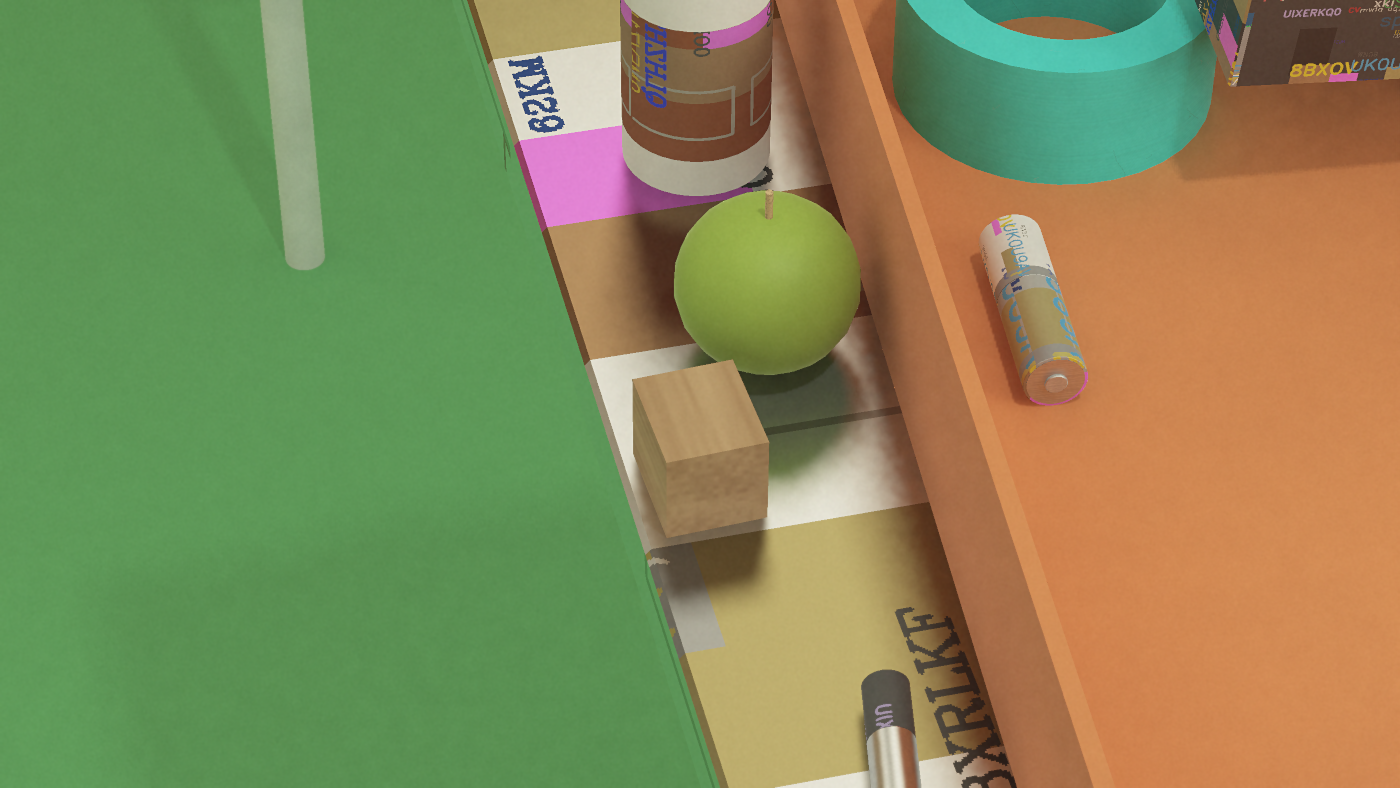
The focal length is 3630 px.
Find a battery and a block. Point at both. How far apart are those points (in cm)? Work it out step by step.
Battery: at (1032, 310), depth ≈ 115.2 cm
Block: at (700, 448), depth ≈ 109.3 cm
Offset across the image ≈ 11.4 cm
Depth offset = 115.2 − 109.3 = 5.9 cm
Distance = √(offset across the image² + depth offset²) = √(11.4² + 5.9²) = 12.8 cm
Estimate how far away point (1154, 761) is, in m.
1.041
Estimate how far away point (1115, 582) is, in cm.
109.3
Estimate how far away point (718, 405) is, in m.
1.107
